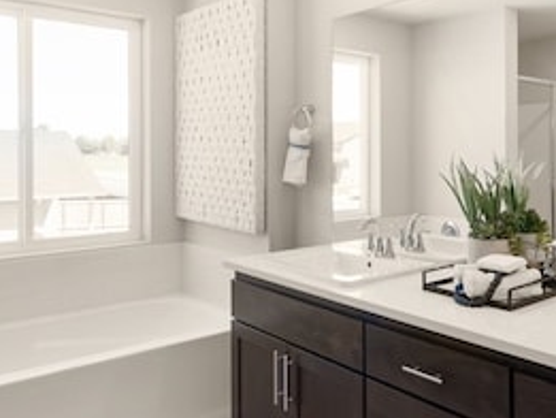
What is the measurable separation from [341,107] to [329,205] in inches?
19.7

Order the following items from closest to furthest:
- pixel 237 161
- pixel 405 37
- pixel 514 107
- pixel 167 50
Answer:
pixel 514 107
pixel 405 37
pixel 237 161
pixel 167 50

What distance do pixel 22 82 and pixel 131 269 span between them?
48.3 inches

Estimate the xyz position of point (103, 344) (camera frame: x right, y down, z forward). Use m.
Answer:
(-0.93, 0.74, 3.71)

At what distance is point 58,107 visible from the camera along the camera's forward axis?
12.2 ft

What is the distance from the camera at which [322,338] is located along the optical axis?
2.04 m

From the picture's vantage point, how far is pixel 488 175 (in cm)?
208

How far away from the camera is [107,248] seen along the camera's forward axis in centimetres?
383

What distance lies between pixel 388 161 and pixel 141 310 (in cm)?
195

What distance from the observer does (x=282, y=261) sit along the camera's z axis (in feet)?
8.43

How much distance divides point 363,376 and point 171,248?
2.34 meters

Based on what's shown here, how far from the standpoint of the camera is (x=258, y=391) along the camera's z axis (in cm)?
244

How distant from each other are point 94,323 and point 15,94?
134 cm

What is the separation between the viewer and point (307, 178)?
3.09 m

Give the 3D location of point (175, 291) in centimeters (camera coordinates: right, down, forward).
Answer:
(-60, 50, 404)

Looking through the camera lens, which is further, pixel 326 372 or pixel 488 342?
pixel 326 372

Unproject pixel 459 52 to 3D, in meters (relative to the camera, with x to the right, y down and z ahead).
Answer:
(0.71, -0.61, 2.21)

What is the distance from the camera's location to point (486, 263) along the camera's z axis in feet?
5.54

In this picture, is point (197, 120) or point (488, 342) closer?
point (488, 342)

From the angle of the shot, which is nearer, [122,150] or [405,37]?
[405,37]

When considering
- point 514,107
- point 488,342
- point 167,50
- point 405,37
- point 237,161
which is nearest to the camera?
point 488,342

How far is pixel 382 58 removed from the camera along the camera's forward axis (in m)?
2.60

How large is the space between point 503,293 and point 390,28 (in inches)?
54.0
